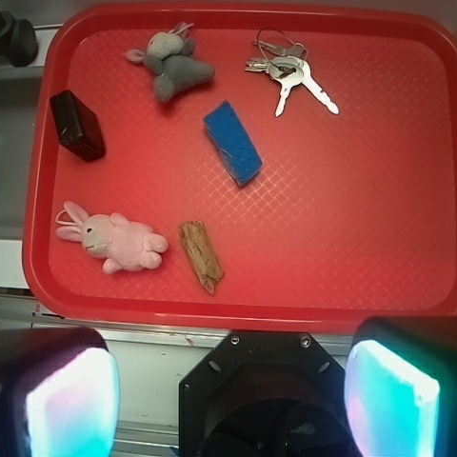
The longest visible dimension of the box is 63mm.
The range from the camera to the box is 256mm.
